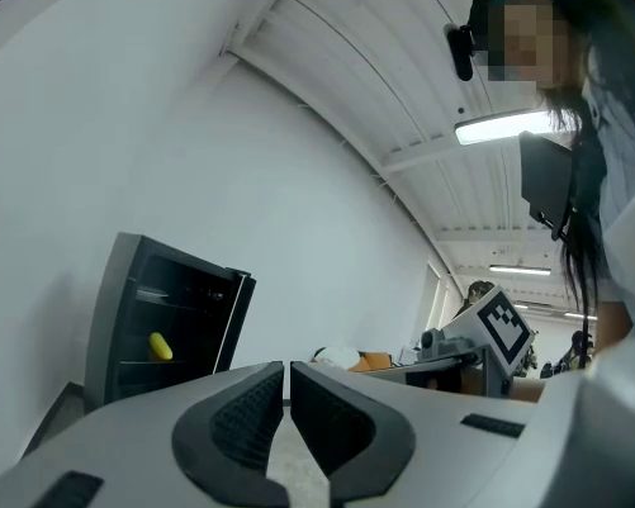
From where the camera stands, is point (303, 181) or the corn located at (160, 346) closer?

The corn located at (160, 346) is nearer the lens.

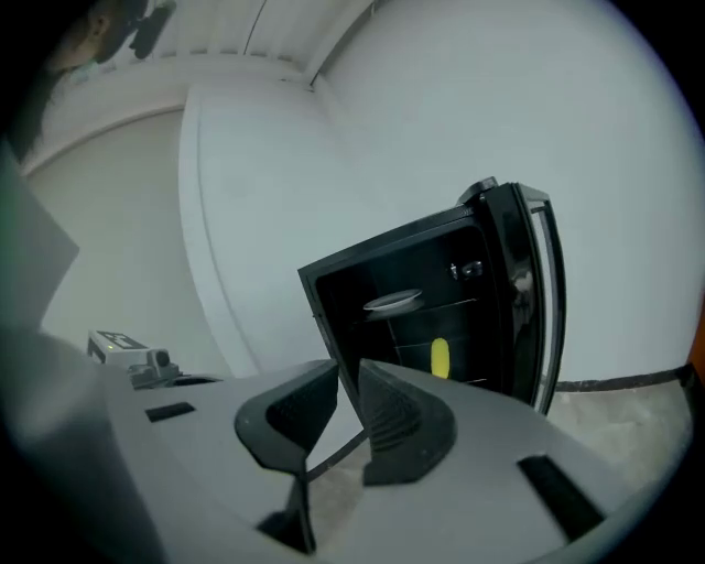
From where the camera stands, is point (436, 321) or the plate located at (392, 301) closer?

The plate located at (392, 301) is nearer the lens.

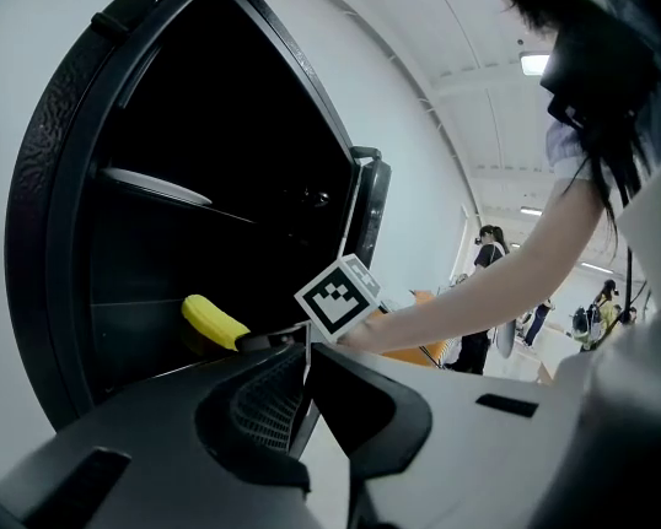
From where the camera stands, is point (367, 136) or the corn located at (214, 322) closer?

The corn located at (214, 322) is nearer the lens.

